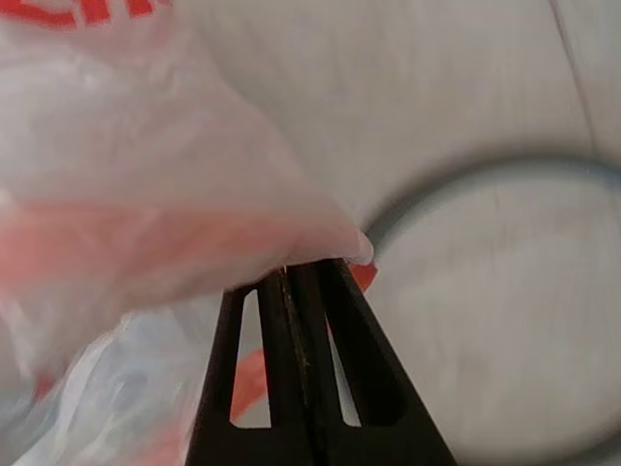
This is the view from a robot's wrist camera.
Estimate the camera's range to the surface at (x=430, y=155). approx. 387 mm
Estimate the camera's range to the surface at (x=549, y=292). approx. 420 mm
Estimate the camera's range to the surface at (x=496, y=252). approx. 410 mm
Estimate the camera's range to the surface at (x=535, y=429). approx. 454 mm
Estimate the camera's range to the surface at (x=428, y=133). approx. 382 mm
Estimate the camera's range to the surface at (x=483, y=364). approx. 437 mm
